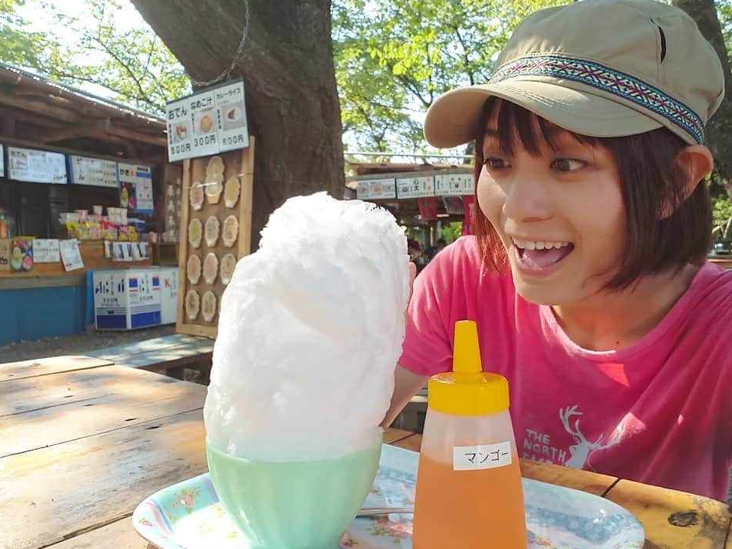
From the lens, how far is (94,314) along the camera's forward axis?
24.7 ft

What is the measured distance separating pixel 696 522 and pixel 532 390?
1.79 feet

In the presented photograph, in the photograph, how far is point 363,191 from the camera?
1065 cm

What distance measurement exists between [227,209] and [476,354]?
347 cm

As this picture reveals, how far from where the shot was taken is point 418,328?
1436mm

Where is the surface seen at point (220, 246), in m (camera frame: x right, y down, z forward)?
(-1.03, -0.20, 3.96)

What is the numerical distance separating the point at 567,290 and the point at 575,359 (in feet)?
0.91

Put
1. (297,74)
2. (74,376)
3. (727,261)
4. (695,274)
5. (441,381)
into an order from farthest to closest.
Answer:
(727,261), (297,74), (74,376), (695,274), (441,381)

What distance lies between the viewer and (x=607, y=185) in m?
0.96

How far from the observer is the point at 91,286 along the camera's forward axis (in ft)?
24.6

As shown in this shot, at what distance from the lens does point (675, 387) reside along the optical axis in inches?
42.1

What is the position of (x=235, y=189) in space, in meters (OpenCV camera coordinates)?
(-0.87, -0.56, 3.73)

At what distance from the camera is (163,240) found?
852 centimetres

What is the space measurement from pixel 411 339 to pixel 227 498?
2.67 feet

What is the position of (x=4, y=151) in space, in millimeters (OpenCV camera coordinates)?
(-4327, -1479, 6765)

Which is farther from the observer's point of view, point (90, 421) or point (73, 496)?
point (90, 421)

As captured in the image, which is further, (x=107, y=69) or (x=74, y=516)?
(x=107, y=69)

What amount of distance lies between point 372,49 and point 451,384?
7.74m

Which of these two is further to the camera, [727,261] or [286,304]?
[727,261]

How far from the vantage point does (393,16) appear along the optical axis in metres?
8.53

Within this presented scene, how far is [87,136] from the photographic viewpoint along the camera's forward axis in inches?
294

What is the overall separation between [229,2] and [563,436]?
291cm

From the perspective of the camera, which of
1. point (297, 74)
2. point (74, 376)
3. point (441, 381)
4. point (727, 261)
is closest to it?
point (441, 381)
